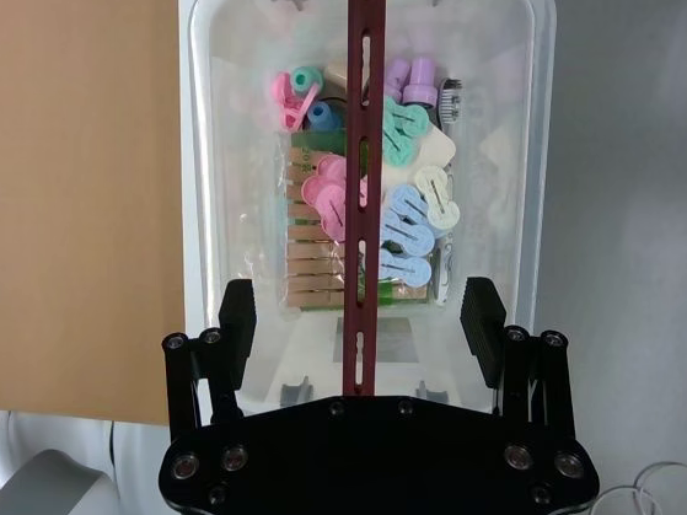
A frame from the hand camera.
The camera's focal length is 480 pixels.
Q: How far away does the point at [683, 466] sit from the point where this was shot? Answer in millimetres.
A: Depth: 1054 millimetres.
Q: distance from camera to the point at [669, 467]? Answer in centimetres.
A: The point at [669, 467] sits about 105.4 centimetres away.
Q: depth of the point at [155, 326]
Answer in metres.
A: That's 0.509 metres.
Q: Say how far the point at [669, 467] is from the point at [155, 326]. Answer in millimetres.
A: Roughly 1109 millimetres in a straight line.
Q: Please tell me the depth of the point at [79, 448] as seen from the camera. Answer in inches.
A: It's 27.4 inches away.
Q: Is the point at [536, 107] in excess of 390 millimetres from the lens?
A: no
